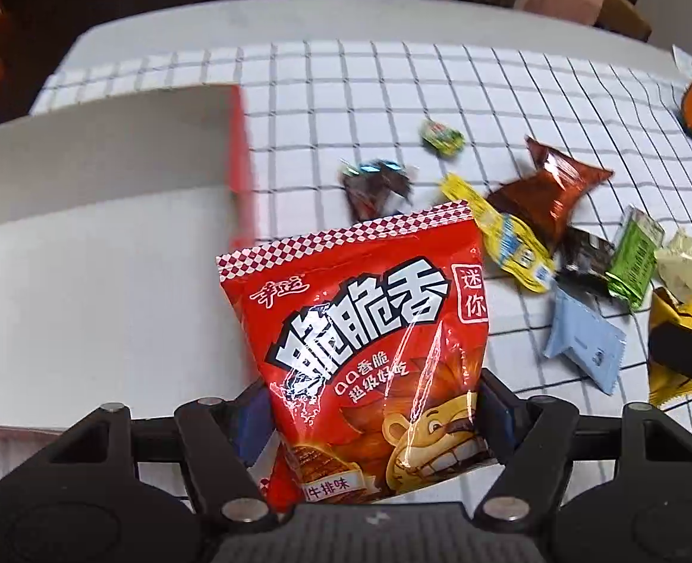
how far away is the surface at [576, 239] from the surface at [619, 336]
around 9 cm
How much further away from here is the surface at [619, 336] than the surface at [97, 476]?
around 26 cm
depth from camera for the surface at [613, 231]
around 37 cm
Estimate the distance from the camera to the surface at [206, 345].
around 30 cm
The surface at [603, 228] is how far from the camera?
around 37 cm
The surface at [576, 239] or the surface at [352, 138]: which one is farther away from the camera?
the surface at [352, 138]
